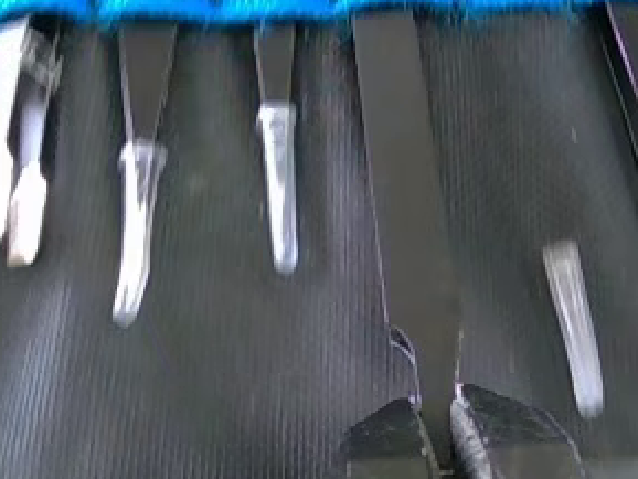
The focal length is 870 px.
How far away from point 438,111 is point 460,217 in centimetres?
1.7

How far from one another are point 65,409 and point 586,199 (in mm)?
81

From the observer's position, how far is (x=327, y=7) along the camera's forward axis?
13.8 cm

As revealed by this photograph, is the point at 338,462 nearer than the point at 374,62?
Yes

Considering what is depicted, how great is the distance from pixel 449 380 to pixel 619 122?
0.184 ft

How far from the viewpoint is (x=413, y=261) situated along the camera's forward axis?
11.9 centimetres

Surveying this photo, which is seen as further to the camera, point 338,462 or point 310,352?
point 310,352

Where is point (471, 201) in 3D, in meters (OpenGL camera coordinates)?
(0.023, 0.005, -0.129)

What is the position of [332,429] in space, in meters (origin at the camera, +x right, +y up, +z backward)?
(0.002, -0.025, -0.114)

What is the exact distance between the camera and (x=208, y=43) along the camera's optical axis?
0.445 feet

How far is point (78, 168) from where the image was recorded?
0.127 meters

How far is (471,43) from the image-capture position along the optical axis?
0.139m

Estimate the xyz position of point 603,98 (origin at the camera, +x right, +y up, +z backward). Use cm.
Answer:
(4.5, 2.2, -13.8)

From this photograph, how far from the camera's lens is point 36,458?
0.365 feet

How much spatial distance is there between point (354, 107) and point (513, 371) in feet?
0.152

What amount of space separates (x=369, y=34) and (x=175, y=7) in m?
0.029

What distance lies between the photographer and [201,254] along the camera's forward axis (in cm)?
12.3

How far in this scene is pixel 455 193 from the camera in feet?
0.424

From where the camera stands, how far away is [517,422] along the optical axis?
8.1 centimetres

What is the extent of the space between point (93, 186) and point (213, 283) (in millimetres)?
22

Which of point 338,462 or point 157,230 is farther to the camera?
point 157,230
